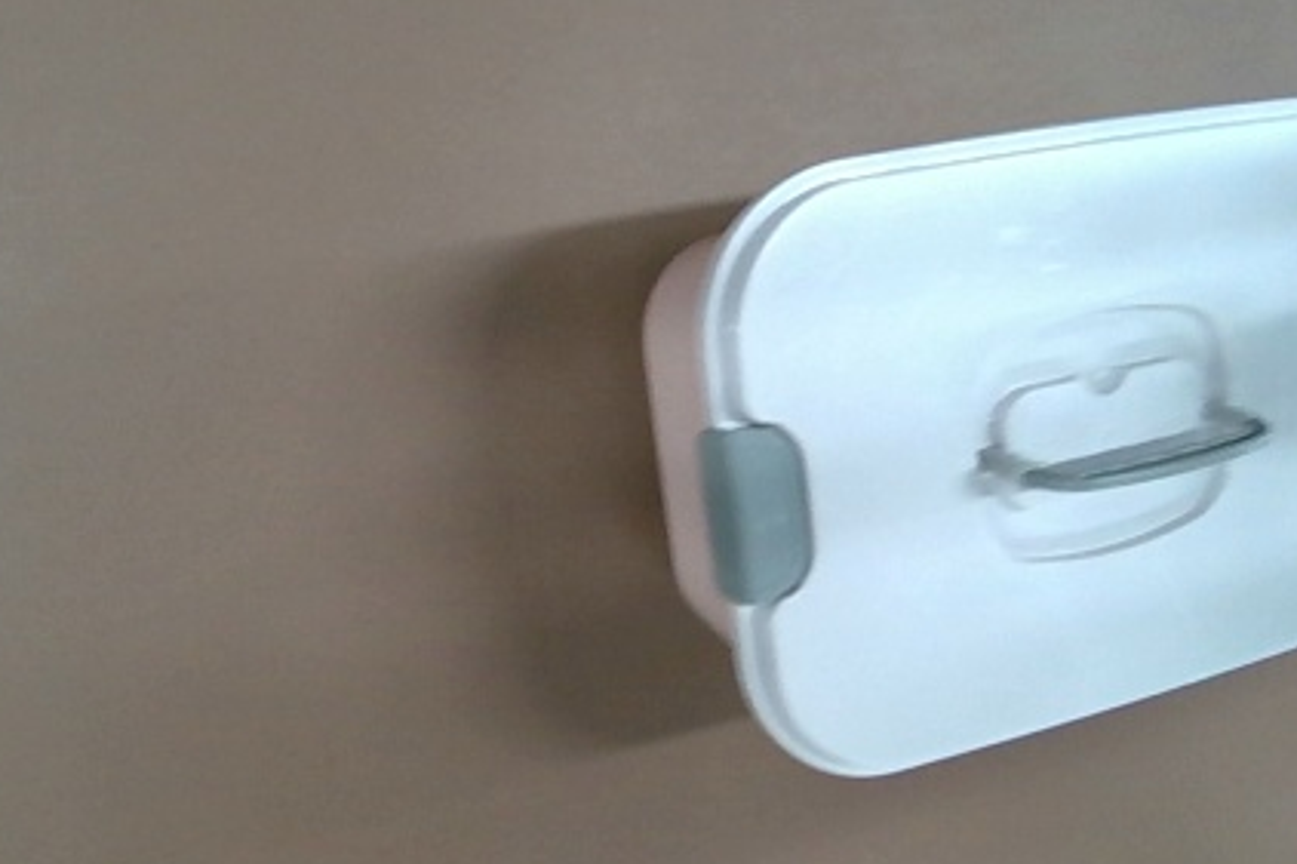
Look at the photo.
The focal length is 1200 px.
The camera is 54.1 cm above the table.
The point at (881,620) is 15.4 cm above the table.
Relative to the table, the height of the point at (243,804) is 0.0 cm.
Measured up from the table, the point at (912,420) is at 15.3 cm.
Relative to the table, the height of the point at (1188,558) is 15.2 cm.
